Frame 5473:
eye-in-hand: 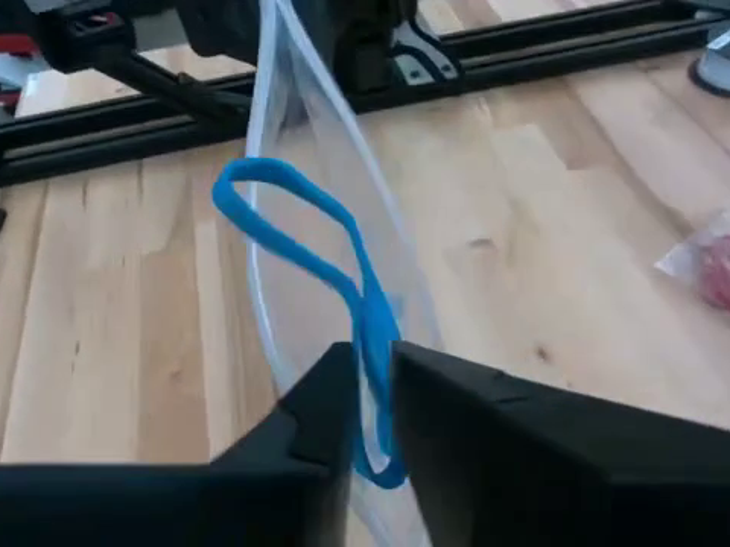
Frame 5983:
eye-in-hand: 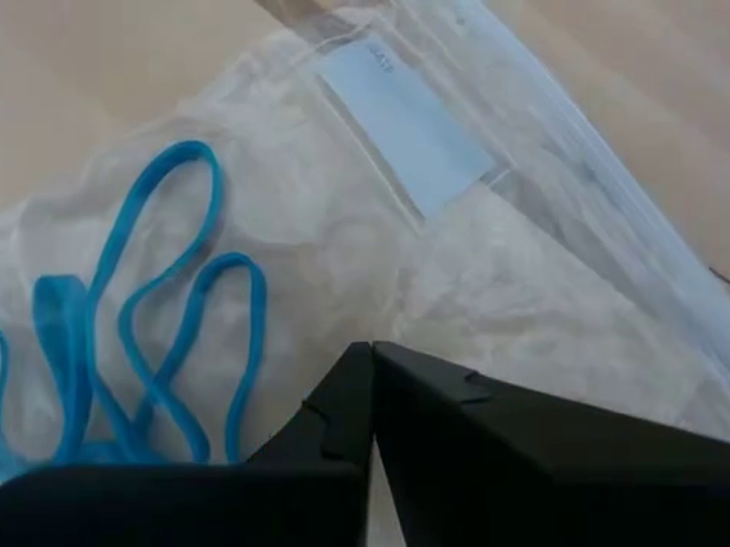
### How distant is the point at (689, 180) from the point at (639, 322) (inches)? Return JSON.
{"estimate_in": 1.5}

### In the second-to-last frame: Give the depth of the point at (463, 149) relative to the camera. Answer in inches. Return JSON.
{"estimate_in": 17.2}

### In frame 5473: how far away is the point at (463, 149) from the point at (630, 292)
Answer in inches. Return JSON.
{"estimate_in": 6.9}

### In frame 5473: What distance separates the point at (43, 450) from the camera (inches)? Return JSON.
{"estimate_in": 11.3}

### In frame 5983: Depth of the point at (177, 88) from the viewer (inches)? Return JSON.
{"estimate_in": 4.7}

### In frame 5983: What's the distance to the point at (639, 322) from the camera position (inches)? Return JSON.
{"estimate_in": 4.7}

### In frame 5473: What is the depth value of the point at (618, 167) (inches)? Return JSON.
{"estimate_in": 16.5}

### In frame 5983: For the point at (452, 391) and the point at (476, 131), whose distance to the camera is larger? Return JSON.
{"estimate": "point at (476, 131)"}

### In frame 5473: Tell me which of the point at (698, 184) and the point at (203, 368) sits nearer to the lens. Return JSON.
{"estimate": "point at (203, 368)"}

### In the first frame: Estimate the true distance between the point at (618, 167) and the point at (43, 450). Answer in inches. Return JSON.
{"estimate_in": 18.5}

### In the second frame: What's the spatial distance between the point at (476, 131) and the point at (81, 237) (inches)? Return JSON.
{"estimate_in": 3.9}

